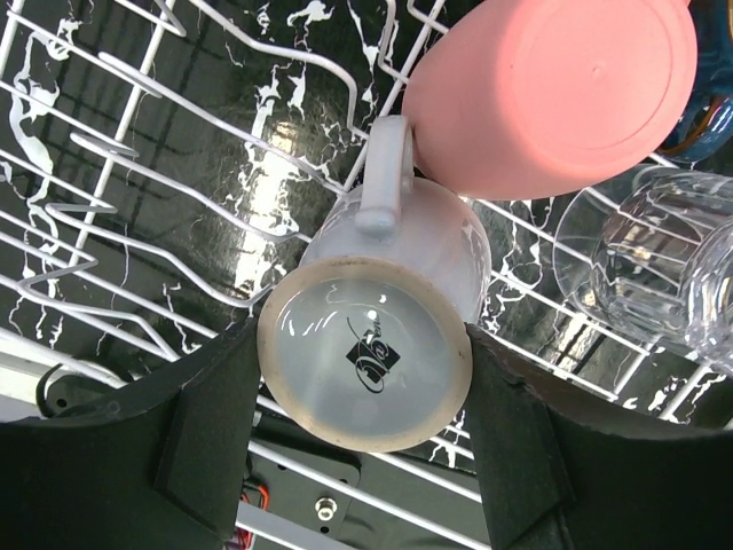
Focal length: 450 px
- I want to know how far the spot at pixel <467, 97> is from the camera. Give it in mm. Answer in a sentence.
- The spot at pixel <467, 97> is at a depth of 127 mm.
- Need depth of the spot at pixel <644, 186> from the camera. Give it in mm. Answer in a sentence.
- The z-distance from the camera to the spot at pixel <644, 186> is 190 mm.
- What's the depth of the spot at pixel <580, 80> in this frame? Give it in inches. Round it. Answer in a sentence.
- The spot at pixel <580, 80> sits 4 in from the camera.
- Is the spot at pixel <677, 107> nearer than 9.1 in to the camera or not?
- yes
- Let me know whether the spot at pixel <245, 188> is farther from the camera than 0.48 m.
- no
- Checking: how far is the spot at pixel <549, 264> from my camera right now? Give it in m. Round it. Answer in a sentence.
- The spot at pixel <549, 264> sits 0.26 m from the camera.
